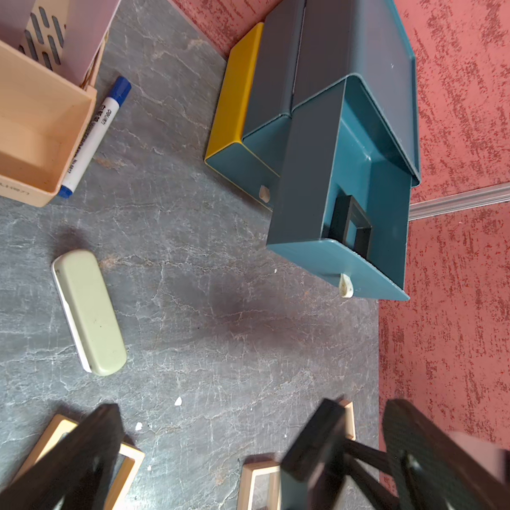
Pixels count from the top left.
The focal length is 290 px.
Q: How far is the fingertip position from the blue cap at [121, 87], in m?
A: About 0.342 m from the blue cap at [121, 87].
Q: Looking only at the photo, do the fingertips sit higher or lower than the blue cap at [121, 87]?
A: In the photo, the fingertips appear lower than the blue cap at [121, 87].
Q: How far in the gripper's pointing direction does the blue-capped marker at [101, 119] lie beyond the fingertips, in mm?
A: Approx. 258 mm.
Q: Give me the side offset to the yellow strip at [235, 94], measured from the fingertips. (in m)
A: 0.024 m to the left or so.
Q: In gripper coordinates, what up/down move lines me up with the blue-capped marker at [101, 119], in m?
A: It's 0.069 m up.
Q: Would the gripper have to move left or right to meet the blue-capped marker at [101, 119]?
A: Pretty sure it's left.
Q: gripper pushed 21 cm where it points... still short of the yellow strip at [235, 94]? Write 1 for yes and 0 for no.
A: 1
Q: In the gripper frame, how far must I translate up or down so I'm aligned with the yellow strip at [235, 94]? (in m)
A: It's 0.092 m up in the gripper's frame.
